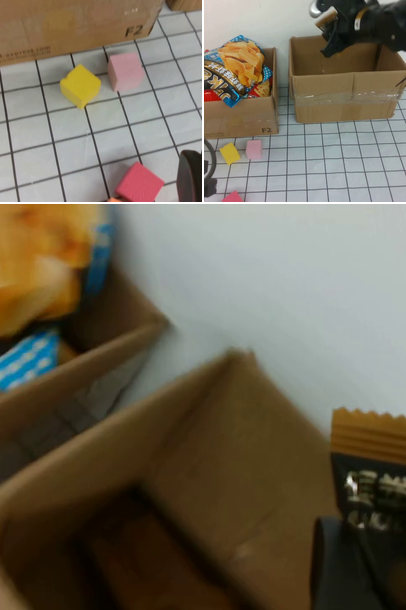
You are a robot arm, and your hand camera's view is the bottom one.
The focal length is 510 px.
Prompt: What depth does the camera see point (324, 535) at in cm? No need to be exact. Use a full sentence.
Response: Point (324, 535) sits 10cm from the camera.

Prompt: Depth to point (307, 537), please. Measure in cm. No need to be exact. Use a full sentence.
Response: From where the picture was taken, point (307, 537) is about 34cm away.

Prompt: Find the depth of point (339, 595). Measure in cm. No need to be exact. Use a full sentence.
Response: The z-distance from the camera to point (339, 595) is 8cm.

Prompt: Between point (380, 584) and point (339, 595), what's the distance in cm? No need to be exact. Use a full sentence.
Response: Point (339, 595) lies at a distance from point (380, 584) of about 3cm.

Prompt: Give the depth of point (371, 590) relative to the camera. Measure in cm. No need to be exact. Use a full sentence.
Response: Point (371, 590) has a depth from the camera of 8cm.

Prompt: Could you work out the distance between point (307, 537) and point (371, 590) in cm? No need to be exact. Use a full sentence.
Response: Taking depth into account, point (307, 537) and point (371, 590) are 27cm apart.

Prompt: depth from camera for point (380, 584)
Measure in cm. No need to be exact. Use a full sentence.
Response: The scene depth at point (380, 584) is 10cm.

